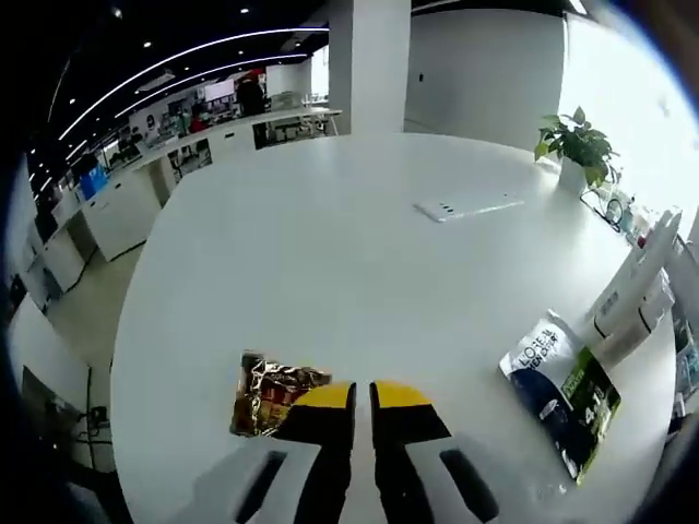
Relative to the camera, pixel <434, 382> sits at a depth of 0.14 meters.
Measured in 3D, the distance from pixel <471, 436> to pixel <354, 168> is 0.45 meters.
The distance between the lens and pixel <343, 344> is 0.16 meters.
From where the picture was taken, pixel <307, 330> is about 0.17 meters away.
